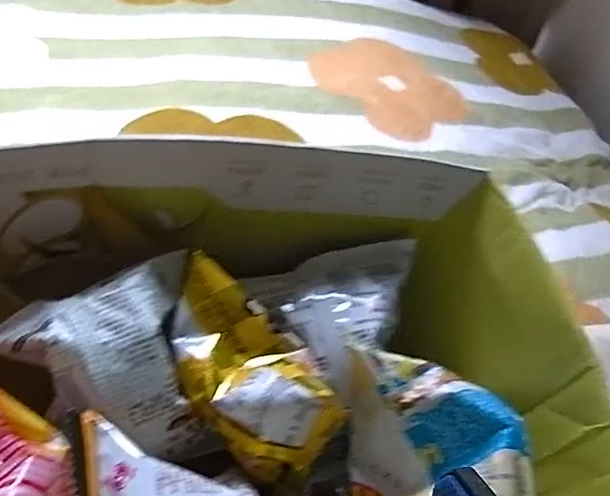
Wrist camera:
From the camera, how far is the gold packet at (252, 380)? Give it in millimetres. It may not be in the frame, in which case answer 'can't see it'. 243 millimeters
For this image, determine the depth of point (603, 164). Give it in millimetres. 1043 millimeters
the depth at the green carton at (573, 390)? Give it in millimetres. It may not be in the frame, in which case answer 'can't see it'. 262 millimeters
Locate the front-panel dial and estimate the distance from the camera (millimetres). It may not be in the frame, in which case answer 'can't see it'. can't see it
